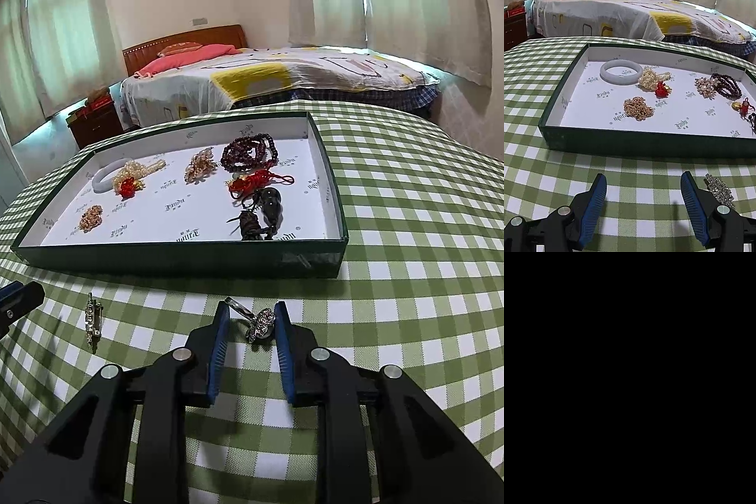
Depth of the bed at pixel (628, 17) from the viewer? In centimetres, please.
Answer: 53.6
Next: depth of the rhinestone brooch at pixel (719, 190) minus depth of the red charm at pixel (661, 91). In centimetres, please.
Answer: -9.1
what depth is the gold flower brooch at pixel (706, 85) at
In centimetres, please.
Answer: 25.3
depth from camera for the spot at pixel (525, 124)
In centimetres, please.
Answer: 18.0
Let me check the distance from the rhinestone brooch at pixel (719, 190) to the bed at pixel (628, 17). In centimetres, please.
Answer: 61.4
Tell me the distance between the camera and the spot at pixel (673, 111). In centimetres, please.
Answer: 21.5
